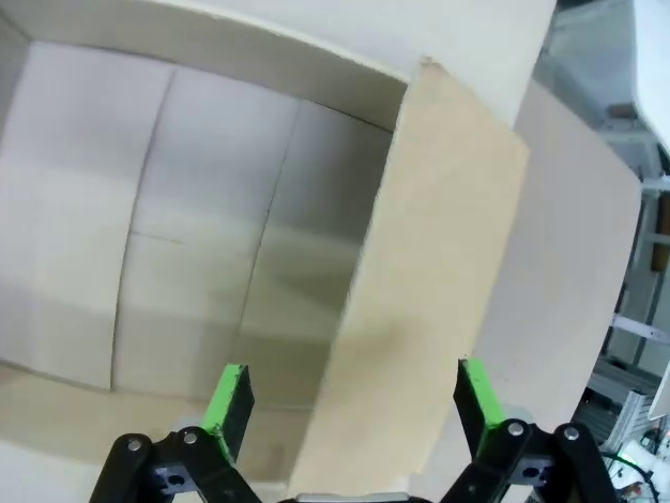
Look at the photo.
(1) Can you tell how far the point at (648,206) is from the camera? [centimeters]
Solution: 208.2
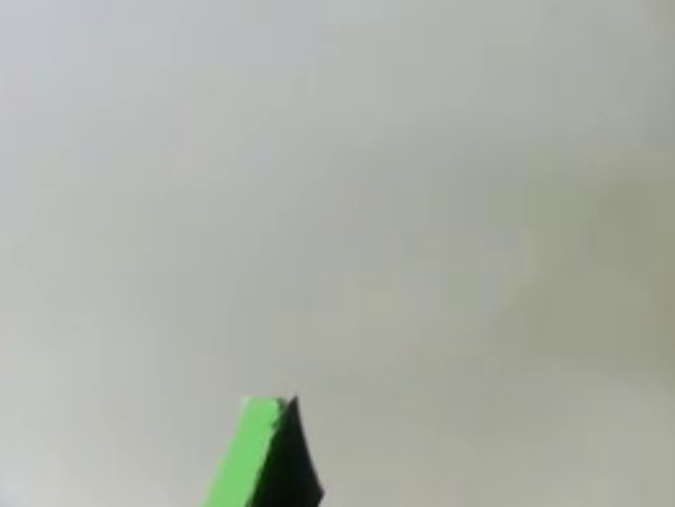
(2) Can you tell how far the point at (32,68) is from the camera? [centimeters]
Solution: 43.1
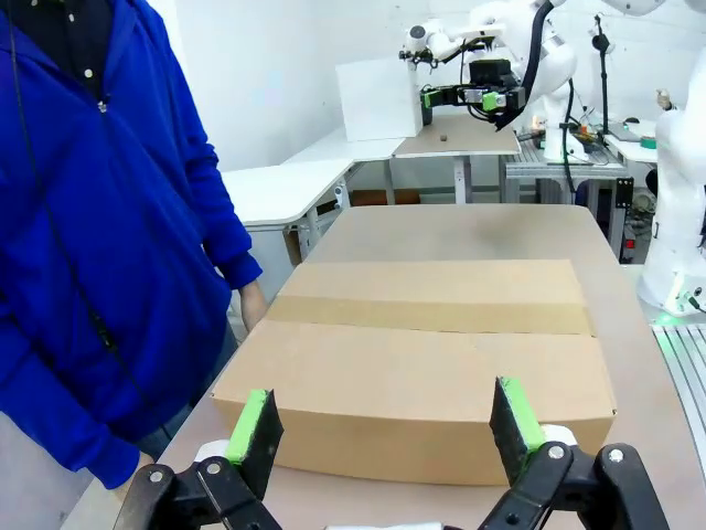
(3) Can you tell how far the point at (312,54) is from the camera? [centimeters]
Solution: 267.0
